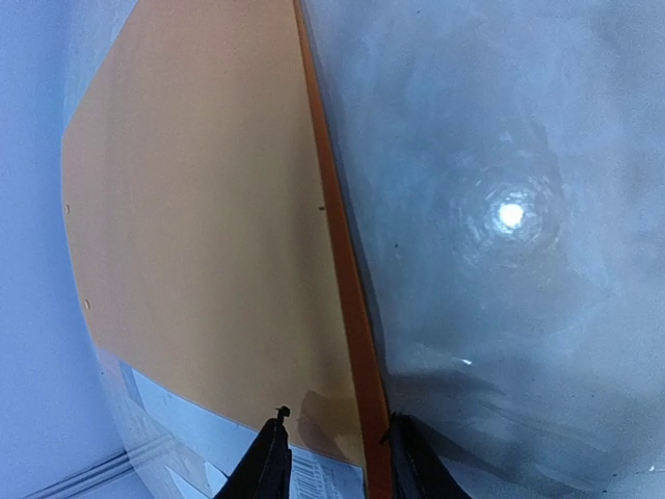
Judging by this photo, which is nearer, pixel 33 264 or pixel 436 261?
pixel 436 261

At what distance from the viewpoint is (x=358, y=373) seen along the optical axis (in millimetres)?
96

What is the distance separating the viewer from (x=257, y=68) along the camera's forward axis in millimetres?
101

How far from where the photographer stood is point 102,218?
0.244 m

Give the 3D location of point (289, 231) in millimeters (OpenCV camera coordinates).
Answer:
(-12, -5, 102)

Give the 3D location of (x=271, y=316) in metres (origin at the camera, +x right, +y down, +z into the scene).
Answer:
(-0.020, 0.021, 0.116)

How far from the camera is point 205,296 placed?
14.5 cm

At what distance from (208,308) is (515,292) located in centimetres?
11.8

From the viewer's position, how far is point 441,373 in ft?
0.273

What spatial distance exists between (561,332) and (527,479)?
4.3cm

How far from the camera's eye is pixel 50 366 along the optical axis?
16.74 inches

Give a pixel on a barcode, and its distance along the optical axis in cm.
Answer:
(317,480), 12.4 cm

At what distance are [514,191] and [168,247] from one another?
0.487ft

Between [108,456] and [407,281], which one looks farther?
[108,456]

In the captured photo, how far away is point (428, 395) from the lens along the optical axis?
87 mm

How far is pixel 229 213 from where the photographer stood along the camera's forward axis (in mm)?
121

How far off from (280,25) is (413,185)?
0.063 metres

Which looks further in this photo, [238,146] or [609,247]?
[238,146]
